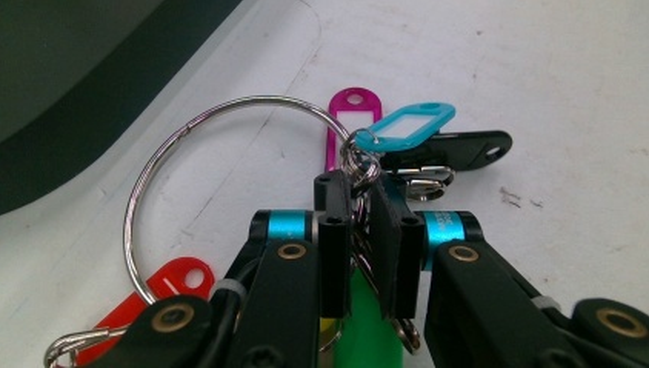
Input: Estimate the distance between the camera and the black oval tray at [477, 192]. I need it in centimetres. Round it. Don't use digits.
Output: Not in the image
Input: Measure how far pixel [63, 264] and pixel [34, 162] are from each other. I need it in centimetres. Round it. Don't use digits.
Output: Four centimetres
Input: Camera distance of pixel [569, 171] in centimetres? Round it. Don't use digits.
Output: Thirteen centimetres
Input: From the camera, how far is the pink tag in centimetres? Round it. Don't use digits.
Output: Fourteen centimetres
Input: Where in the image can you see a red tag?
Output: [171, 281]
